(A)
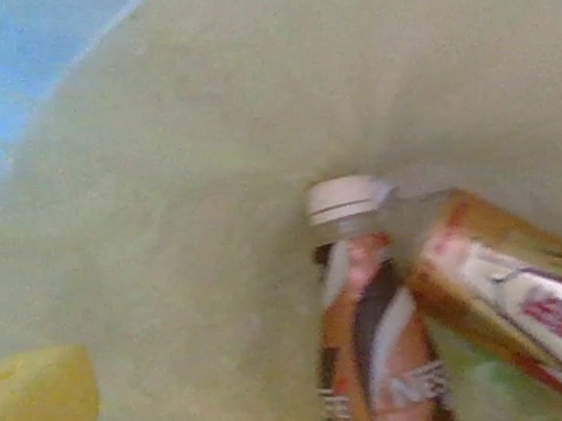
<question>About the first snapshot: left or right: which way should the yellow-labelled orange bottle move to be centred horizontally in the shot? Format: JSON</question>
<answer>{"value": "left"}</answer>
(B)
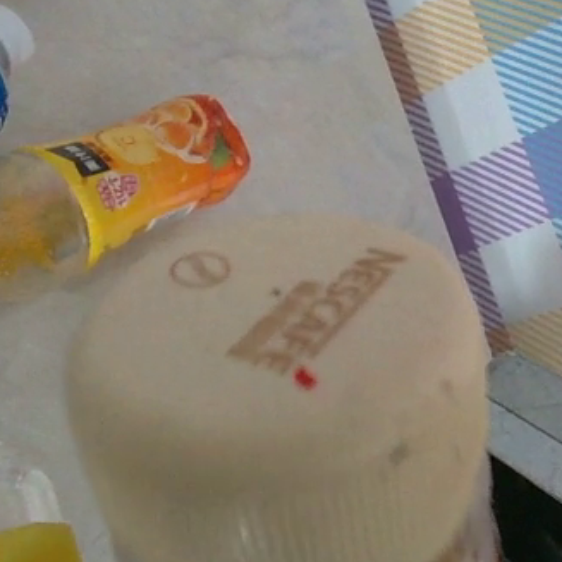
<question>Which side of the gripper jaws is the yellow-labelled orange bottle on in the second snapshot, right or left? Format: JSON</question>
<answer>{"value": "left"}</answer>
